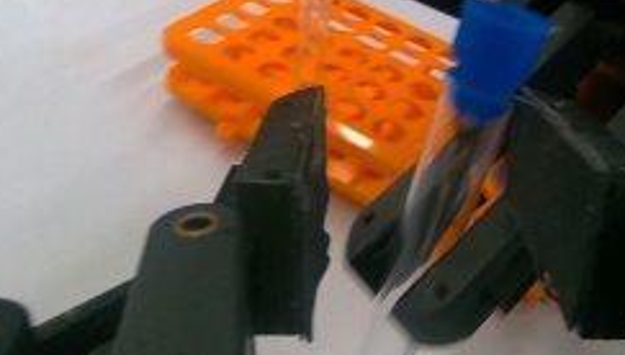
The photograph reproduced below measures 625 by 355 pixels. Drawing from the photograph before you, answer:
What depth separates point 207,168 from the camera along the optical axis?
299 mm

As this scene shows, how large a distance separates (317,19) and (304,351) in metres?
0.14

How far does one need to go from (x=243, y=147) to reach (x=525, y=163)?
0.23 meters

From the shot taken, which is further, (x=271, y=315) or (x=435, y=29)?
(x=435, y=29)

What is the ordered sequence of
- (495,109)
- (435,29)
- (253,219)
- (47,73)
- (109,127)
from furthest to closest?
(435,29) > (47,73) > (109,127) > (495,109) > (253,219)

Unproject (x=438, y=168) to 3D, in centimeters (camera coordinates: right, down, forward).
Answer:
(2.6, -0.2, 11.2)

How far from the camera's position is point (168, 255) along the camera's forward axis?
0.227ft

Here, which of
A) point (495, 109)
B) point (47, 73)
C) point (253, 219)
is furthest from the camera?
point (47, 73)

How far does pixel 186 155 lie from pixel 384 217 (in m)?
0.19

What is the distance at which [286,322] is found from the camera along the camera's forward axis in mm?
83

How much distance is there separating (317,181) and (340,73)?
0.22 m

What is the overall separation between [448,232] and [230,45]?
0.21 metres

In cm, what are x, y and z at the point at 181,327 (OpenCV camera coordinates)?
(-1.3, 1.5, 5.8)

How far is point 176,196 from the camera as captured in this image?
283 mm

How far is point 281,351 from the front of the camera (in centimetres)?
23.7

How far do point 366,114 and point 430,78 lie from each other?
0.193 feet

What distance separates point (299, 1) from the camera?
0.24 m

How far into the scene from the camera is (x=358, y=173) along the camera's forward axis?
0.925ft

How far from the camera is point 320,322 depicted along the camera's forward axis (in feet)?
0.81

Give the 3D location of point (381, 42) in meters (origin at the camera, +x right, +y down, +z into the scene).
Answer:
(0.042, -0.081, 0.328)

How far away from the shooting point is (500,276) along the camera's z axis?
11.7cm

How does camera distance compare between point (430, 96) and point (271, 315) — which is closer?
point (271, 315)

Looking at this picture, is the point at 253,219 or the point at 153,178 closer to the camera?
the point at 253,219
